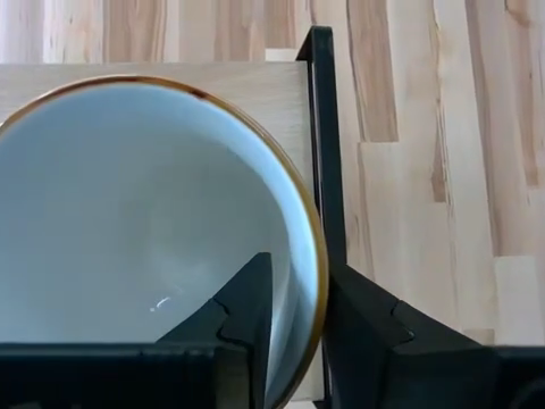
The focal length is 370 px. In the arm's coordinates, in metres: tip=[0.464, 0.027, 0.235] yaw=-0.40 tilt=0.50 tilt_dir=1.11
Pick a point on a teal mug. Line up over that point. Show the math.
Teal mug: at (116, 216)
Spot straight below the gripper: (269, 267)
Error right in the image ≈ -0.059 m
Error up in the image ≈ 0.019 m
Image right, in the arm's axes = (cos(yaw), sin(yaw)) = (cos(-0.40), sin(-0.40)) = (0.921, -0.389)
Image up, in the arm's axes = (-sin(yaw), cos(yaw)) = (0.389, 0.921)
Move = error right × image right + error up × image up = -0.059 × (0.921, -0.389) + 0.019 × (0.389, 0.921) = (-0.047, 0.040) m
New position = tip + move = (0.464, 0.027) + (-0.047, 0.040) = (0.417, 0.067) m
Distance to move = √((-0.047)² + 0.040²) = 0.062 m
Lined up before moving (within 0.02 m)? 0.062 ≥ 0.02, so no
